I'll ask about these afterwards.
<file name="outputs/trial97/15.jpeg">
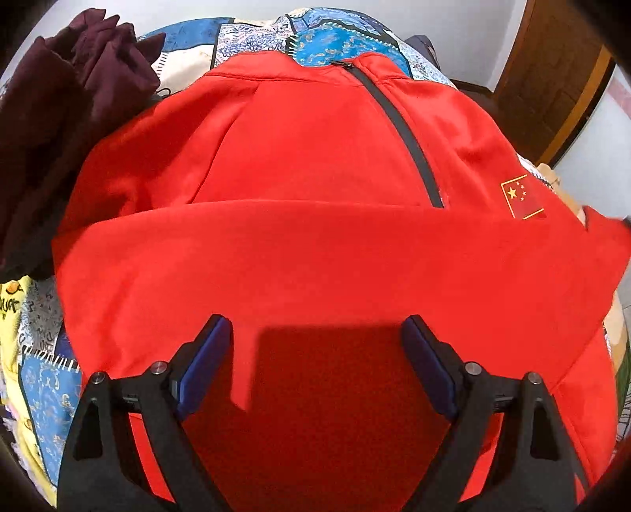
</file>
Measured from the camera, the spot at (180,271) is 11 cm away.
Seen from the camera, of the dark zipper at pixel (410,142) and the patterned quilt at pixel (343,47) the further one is the patterned quilt.
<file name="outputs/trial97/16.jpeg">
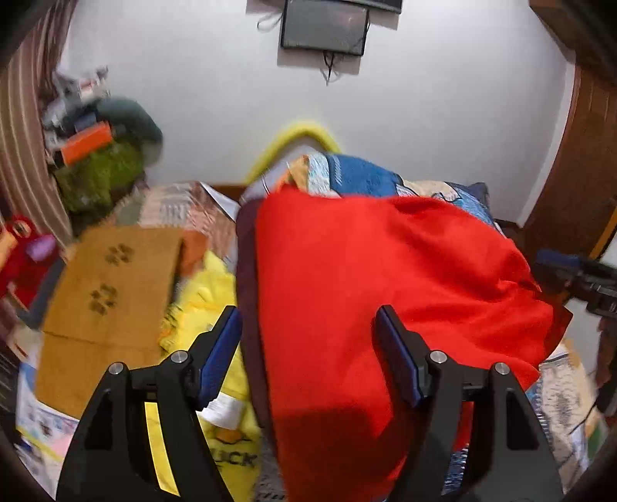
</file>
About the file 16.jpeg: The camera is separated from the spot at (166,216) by 62 cm.
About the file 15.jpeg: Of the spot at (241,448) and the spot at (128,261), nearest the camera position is the spot at (241,448).
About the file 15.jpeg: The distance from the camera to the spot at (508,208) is 15 cm.
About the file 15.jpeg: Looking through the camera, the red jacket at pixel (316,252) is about 11 cm away.
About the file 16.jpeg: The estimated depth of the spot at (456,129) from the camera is 110 cm.
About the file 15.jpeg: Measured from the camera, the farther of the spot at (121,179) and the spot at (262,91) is the spot at (262,91).
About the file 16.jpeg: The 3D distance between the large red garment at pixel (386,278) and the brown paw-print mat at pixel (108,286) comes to 53 cm.
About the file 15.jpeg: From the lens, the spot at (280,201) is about 12 cm away.
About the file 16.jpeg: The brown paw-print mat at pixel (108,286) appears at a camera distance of 36 cm.
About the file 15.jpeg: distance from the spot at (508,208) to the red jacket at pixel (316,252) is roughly 16 cm
